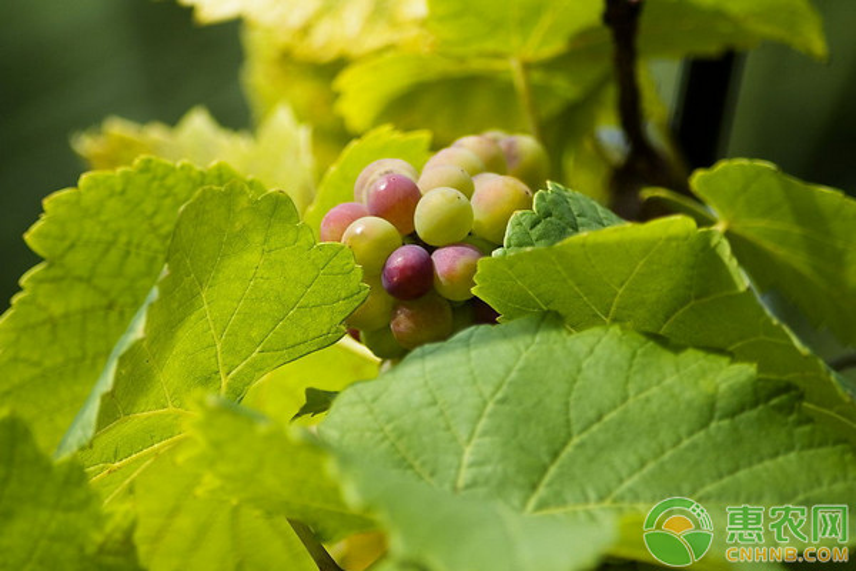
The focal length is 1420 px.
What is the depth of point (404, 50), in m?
0.471
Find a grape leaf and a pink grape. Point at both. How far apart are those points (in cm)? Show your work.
Grape leaf: at (221, 323), depth: about 32.7 cm
Pink grape: at (394, 200), depth: about 33.5 cm
Gap across the image: about 4.9 cm
Depth gap = 33.5 - 32.7 = 0.8 cm
Total distance = sqrt(gap across the image^2 + depth gap^2) = sqrt(4.9^2 + 0.8^2) = 5.0 cm
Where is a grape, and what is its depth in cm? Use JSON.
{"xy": [497, 204], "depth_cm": 33.4}
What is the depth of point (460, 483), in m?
0.285
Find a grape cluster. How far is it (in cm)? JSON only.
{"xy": [432, 234], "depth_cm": 33.1}
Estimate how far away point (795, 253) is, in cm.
39.2
